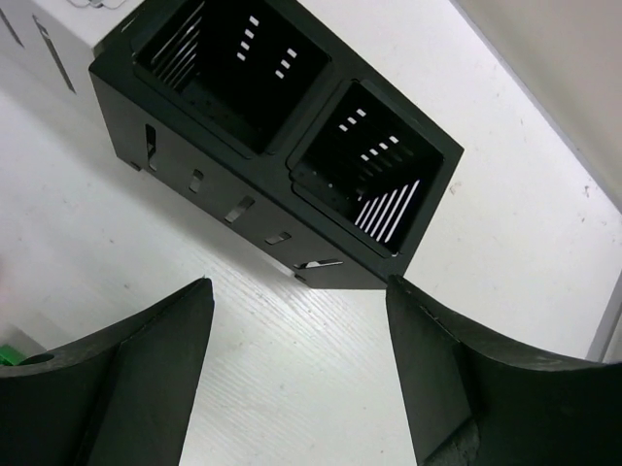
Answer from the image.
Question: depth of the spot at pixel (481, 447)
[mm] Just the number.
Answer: 69

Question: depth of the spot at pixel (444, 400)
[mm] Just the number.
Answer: 83

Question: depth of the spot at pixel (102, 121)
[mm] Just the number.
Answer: 276

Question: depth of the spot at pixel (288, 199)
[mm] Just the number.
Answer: 198

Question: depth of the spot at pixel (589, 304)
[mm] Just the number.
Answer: 468

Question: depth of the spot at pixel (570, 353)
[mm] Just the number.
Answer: 445

